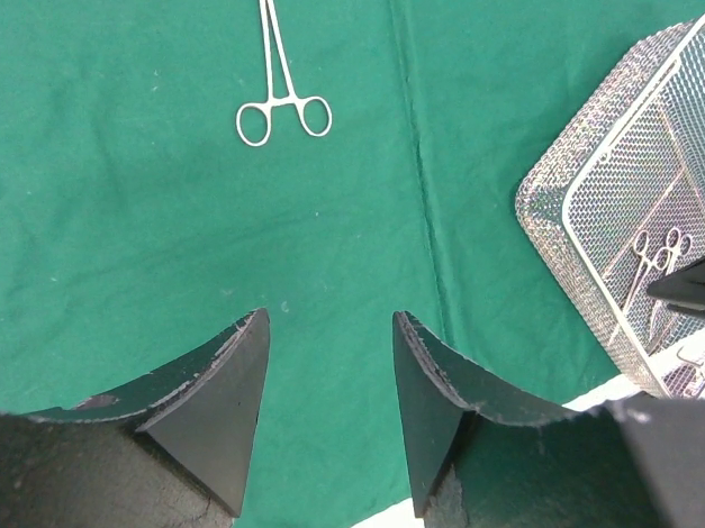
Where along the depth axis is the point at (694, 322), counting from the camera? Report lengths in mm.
583 mm
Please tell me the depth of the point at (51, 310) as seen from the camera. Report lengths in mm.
273 mm
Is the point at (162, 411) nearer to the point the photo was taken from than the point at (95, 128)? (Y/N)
Y
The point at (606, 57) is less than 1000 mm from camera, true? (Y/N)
Y
